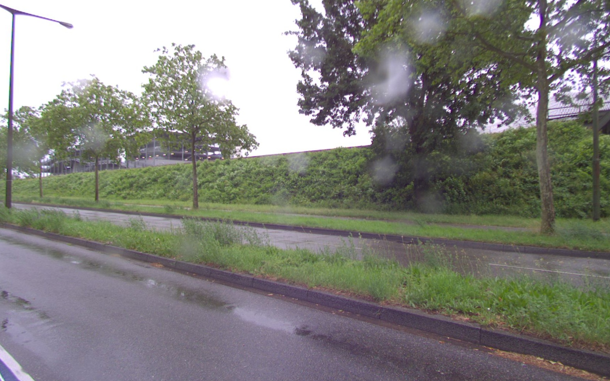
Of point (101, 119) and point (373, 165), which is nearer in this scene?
point (373, 165)

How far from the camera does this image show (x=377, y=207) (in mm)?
26771

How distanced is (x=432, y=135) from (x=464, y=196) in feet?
23.7

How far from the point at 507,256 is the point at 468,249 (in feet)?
3.25

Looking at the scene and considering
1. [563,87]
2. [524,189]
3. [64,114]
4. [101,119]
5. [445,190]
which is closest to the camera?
[563,87]

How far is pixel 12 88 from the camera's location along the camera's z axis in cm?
1704

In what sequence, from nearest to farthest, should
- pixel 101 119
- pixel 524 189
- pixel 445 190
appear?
pixel 524 189, pixel 445 190, pixel 101 119

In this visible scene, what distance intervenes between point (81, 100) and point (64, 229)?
85.5 ft

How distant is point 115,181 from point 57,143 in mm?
33319

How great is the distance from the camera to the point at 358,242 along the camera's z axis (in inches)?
462

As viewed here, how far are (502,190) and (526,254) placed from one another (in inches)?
572

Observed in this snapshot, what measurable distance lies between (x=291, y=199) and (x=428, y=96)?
1610 cm

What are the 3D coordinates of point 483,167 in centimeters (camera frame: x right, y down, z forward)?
(1049, -131, 2241)

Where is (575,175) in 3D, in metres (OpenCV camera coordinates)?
(15.21, -0.85, 21.69)

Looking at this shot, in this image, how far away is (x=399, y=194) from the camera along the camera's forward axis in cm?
2754

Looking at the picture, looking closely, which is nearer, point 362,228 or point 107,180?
point 362,228

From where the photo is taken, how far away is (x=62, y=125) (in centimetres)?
3045

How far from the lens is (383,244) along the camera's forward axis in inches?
439

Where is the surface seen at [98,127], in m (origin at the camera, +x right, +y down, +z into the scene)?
(-16.52, -4.92, 28.50)

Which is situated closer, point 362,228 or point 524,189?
point 362,228

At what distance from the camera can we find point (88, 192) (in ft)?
203

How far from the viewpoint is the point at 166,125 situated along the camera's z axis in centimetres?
2350

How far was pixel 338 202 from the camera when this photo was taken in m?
29.9
